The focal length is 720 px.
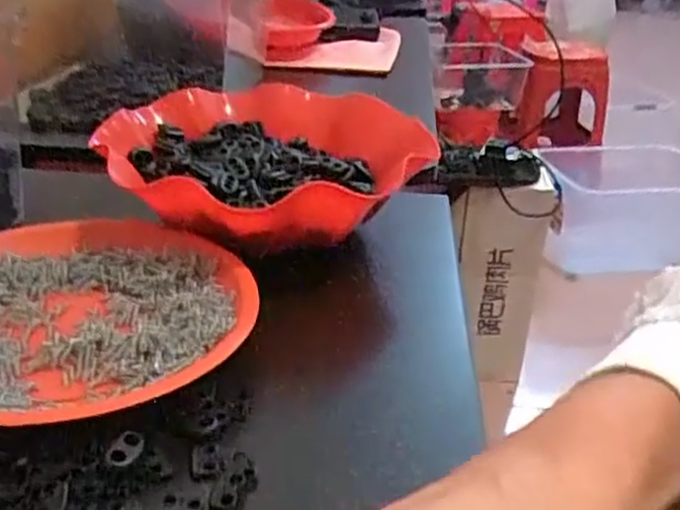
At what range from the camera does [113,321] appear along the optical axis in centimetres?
39.6

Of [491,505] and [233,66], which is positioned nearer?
[491,505]

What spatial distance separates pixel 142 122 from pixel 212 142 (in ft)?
0.254

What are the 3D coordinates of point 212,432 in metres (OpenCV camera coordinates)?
(-0.057, 0.080, 0.319)

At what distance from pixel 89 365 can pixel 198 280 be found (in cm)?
8.3

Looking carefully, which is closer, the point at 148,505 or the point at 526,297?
the point at 148,505

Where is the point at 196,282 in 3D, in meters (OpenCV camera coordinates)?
(-0.083, 0.016, 0.408)

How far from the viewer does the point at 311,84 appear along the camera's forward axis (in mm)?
1023

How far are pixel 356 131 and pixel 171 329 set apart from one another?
251 mm

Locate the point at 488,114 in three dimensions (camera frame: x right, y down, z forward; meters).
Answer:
(0.494, -0.469, 2.413)

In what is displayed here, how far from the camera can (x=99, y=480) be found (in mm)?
284

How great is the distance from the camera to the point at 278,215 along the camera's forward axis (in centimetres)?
41.1

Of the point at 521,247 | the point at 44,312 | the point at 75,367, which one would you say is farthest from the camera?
the point at 521,247

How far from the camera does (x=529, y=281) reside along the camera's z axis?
60.74 inches

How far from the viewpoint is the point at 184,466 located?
0.991 ft

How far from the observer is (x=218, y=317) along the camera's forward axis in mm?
364

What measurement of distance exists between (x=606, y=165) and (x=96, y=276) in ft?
7.318

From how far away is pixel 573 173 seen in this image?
2310mm

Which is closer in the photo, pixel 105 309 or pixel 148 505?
pixel 148 505

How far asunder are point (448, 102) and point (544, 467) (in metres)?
2.204

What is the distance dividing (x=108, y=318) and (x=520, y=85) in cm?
222.7

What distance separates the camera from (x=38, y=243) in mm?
443

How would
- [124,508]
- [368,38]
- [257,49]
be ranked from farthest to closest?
1. [368,38]
2. [257,49]
3. [124,508]
